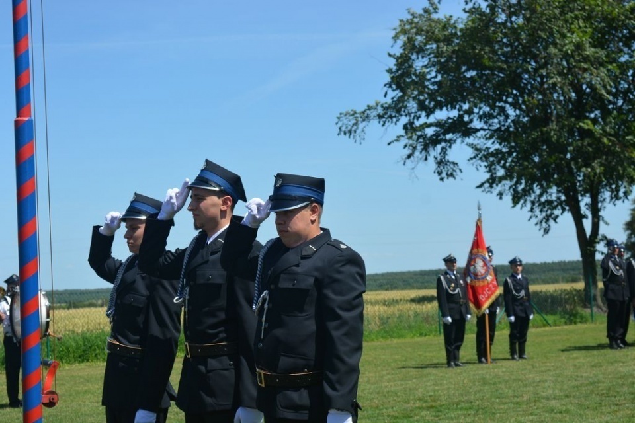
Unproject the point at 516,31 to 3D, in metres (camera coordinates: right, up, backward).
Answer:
(7.48, 6.76, -36.09)

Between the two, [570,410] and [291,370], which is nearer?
[291,370]

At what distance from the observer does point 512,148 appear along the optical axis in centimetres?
3744

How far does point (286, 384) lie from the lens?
5.07 metres

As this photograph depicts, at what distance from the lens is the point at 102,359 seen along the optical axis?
79.6 ft

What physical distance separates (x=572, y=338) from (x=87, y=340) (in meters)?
12.4

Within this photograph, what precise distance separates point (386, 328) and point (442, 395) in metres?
17.6

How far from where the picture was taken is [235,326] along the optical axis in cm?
609

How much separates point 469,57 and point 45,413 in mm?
26798

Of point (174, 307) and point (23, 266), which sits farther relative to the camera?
point (174, 307)

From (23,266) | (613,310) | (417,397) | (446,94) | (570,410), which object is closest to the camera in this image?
(23,266)

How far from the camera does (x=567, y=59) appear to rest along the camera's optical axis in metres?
36.1

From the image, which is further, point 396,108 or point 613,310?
point 396,108

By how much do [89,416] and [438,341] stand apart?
52.8 ft

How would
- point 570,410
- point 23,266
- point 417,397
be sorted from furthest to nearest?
point 417,397, point 570,410, point 23,266

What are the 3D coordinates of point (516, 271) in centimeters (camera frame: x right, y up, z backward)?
(413, -124, -1994)

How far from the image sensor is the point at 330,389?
4.86 m

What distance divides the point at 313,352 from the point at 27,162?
5.93 feet

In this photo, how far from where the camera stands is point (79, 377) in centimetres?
1931

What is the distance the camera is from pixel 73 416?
12.6 m

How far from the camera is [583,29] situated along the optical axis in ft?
118

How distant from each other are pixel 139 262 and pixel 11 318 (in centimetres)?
949

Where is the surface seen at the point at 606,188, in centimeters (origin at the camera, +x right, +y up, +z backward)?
(1141, 90, -3803)
